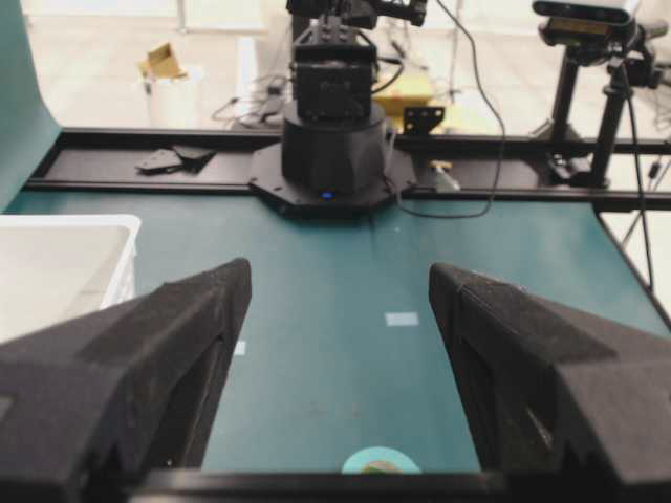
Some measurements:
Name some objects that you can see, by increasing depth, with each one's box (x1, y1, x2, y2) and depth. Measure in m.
- teal roll of tape: [343, 446, 421, 475], 0.472 m
- white plastic bin: [0, 215, 140, 344], 0.548 m

